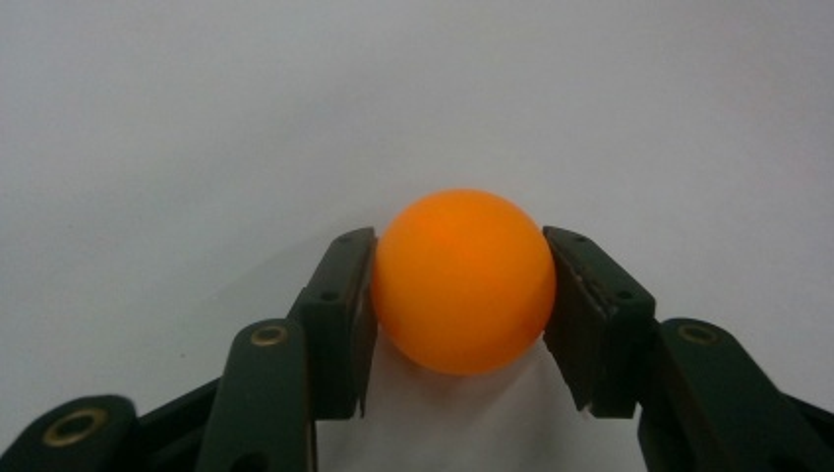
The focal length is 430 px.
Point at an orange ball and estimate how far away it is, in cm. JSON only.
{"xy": [465, 270], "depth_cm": 6.8}
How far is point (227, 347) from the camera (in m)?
0.105
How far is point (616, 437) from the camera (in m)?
0.105
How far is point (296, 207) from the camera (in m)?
0.125
